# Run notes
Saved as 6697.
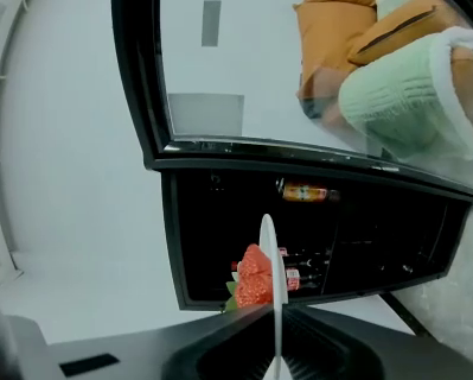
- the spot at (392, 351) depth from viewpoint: 30 millimeters
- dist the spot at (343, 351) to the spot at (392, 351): 20 millimeters
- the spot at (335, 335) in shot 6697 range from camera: 52 millimeters
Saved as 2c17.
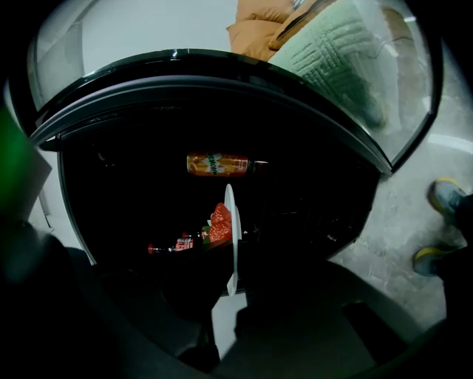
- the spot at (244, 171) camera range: 174 millimeters
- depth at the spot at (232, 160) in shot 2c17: 158 millimeters
